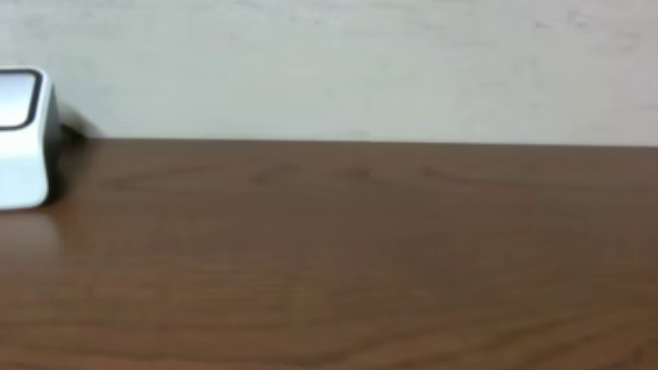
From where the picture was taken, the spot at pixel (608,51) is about 60.3 cm away.
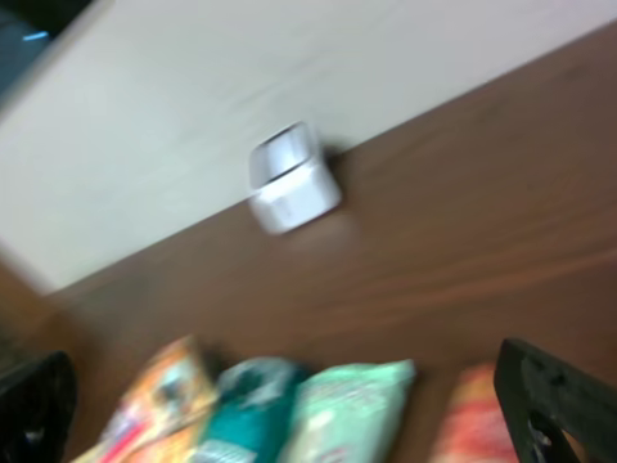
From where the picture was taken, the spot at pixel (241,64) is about 57.6 cm away.
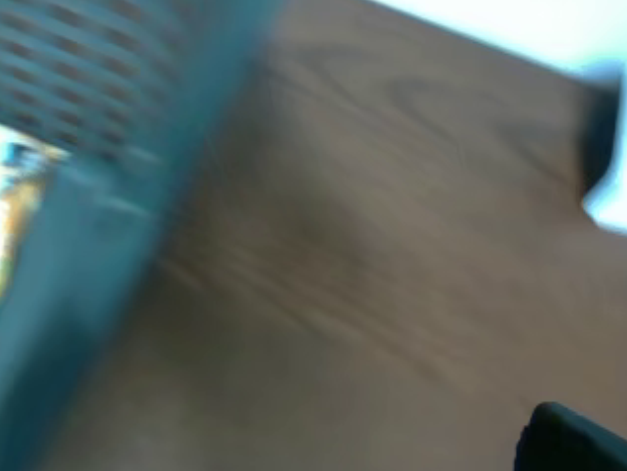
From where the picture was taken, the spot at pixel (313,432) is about 45.1 cm away.
